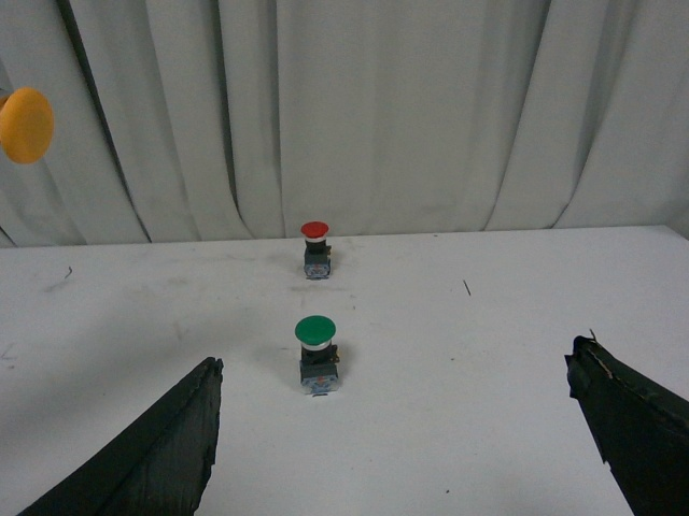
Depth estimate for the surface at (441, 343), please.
49.2 centimetres
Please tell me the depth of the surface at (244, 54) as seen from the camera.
53.8 centimetres
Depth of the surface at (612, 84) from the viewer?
57.5 centimetres
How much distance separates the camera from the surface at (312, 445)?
38.1 centimetres
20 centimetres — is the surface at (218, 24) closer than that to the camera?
no
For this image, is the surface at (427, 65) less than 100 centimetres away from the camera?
yes
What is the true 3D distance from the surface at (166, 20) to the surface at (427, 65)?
32.8 centimetres
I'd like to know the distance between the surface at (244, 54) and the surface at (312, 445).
46.6 centimetres
